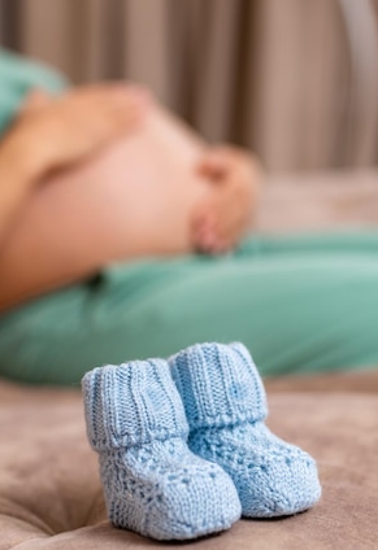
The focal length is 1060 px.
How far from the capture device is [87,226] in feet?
4.09

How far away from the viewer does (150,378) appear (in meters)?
0.61

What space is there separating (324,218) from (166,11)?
1.18m

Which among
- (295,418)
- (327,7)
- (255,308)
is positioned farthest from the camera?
(327,7)

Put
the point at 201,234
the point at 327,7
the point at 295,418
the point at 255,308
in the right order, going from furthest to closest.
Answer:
the point at 327,7
the point at 201,234
the point at 255,308
the point at 295,418

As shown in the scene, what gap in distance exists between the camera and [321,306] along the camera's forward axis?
1.07 m

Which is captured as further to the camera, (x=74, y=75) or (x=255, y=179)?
(x=74, y=75)

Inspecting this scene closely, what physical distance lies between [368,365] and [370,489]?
376 millimetres

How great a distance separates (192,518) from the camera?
0.56 meters

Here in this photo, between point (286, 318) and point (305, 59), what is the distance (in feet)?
5.36

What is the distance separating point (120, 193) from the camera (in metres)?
1.29

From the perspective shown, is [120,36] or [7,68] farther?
[120,36]

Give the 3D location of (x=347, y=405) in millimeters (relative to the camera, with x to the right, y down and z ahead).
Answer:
(132, 109, 888)

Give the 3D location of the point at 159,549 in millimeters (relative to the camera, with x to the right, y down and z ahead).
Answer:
(-16, 145, 564)

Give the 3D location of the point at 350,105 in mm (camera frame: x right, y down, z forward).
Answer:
(396, -417, 2608)

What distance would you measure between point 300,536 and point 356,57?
6.97ft

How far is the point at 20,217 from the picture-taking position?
4.06ft

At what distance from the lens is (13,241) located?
123 cm

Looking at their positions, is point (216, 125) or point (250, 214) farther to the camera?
point (216, 125)

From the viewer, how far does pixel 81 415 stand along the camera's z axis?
93 centimetres

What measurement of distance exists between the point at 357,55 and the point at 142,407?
211 cm

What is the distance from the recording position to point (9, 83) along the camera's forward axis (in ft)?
4.45

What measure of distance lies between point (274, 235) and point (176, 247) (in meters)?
0.19
